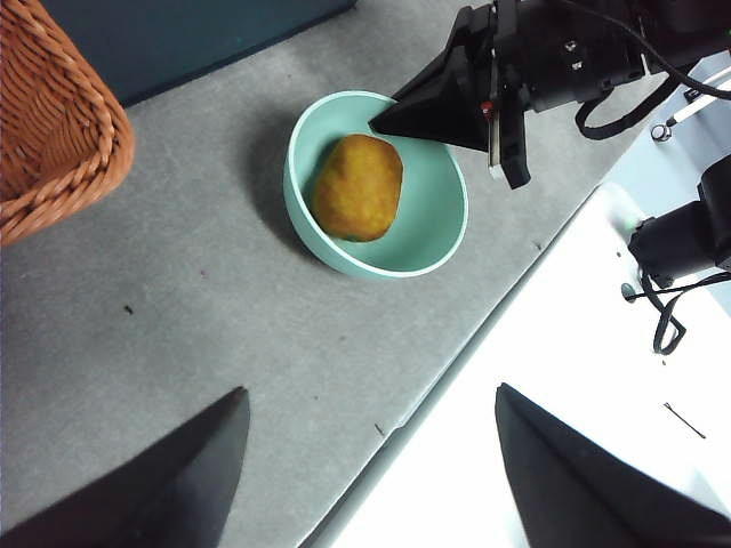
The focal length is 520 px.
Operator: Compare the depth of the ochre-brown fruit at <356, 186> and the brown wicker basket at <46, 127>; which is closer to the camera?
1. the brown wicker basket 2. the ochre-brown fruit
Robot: 1
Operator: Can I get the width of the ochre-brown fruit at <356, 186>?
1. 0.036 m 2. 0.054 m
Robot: 2
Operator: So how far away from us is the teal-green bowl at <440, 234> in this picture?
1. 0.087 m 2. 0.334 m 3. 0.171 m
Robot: 2
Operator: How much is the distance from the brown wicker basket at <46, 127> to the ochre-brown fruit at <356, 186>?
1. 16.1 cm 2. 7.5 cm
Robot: 1
